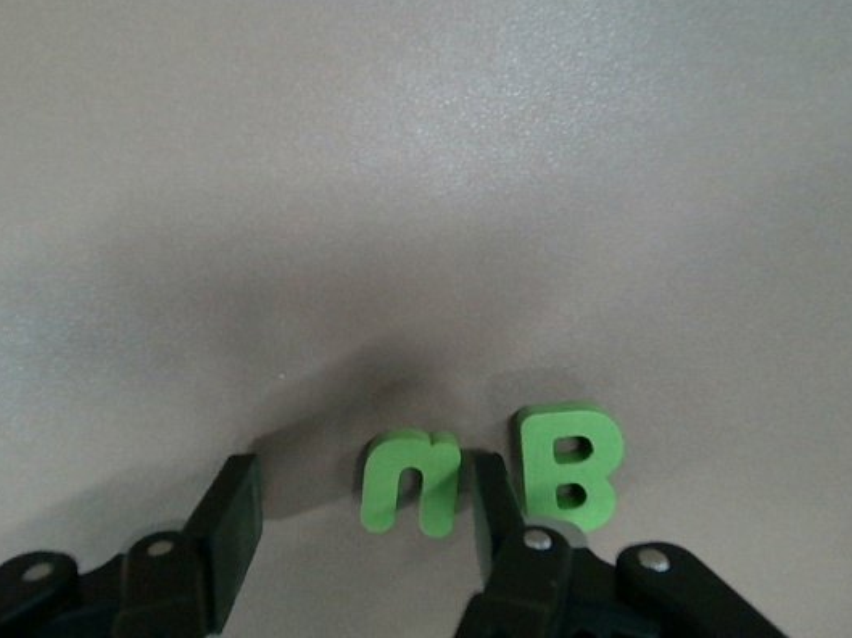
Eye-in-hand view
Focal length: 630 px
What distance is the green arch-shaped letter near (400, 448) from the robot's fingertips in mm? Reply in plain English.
The fingertips are 21 millimetres from the green arch-shaped letter near (400, 448).
